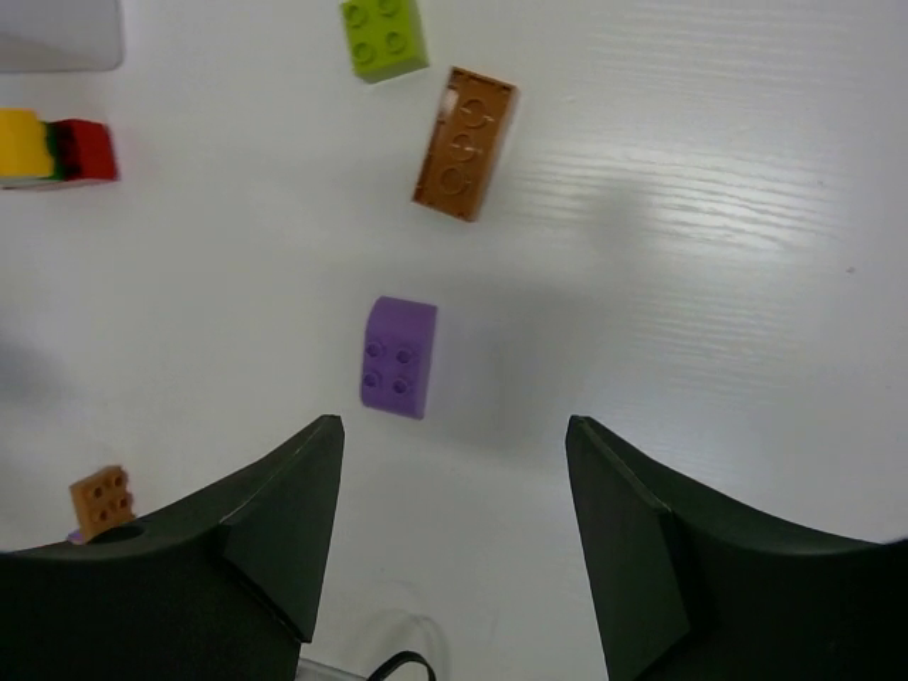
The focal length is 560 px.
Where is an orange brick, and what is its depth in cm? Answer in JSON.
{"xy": [477, 102], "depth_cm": 25.5}
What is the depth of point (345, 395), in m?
0.32
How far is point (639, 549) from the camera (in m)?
0.09
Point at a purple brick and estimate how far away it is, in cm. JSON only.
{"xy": [402, 325], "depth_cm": 28.0}
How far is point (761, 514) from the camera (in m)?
0.08
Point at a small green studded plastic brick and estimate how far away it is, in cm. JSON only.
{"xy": [383, 27], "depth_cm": 24.8}
